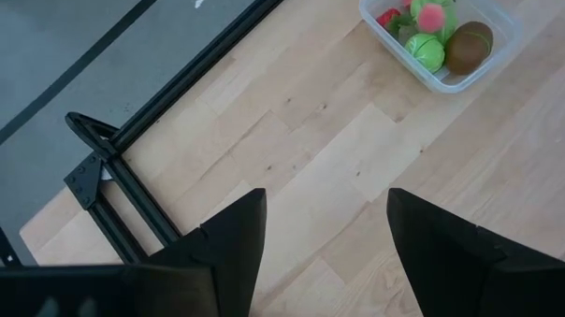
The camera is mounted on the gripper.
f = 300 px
> If I want a cropped picture showing the brown kiwi without the red strawberry @ (383, 19), should I cut from the left or right side?
left
> If a wiper moved rightward across the whole photo, which would it pass later, the brown kiwi or the red strawberry @ (383, 19)?
the brown kiwi
